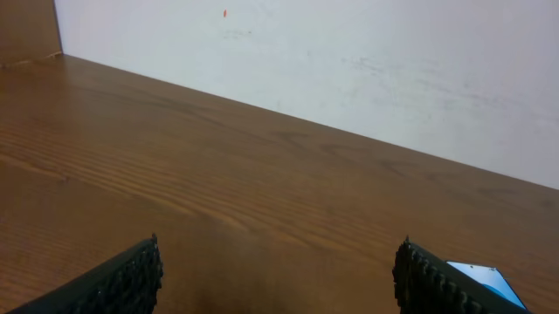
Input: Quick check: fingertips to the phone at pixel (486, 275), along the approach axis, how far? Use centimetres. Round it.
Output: 17 cm.
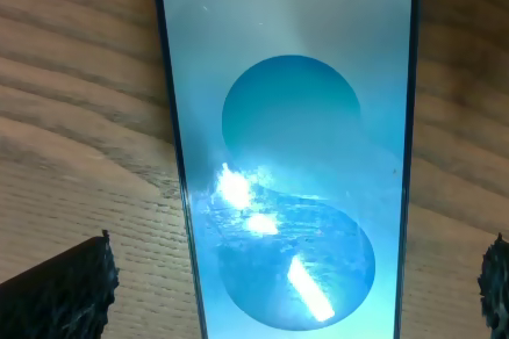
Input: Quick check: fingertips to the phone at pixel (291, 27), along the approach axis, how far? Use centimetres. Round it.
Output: 4 cm.
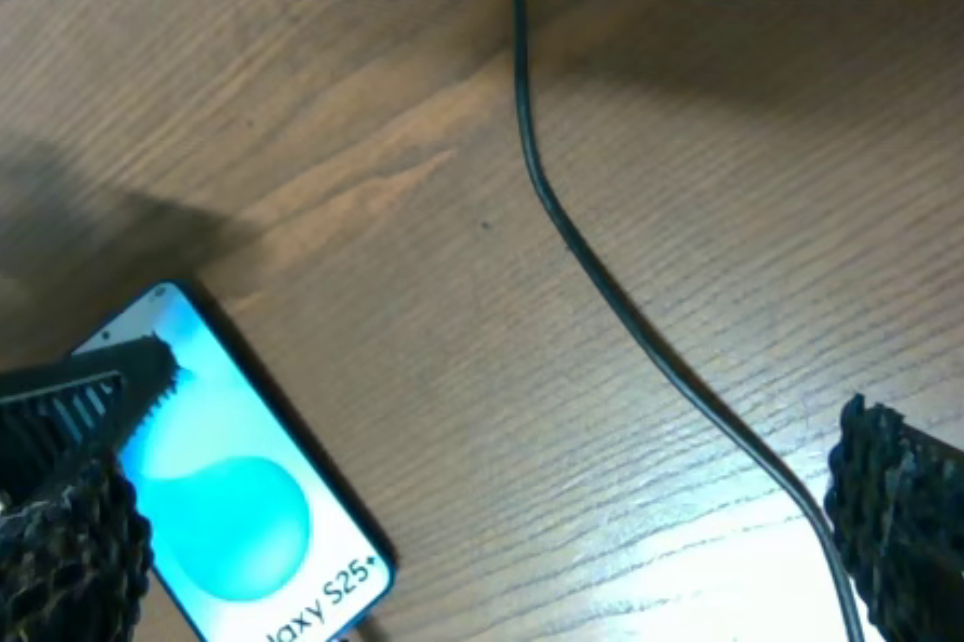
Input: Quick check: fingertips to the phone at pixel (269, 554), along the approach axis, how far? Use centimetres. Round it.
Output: 13 cm.
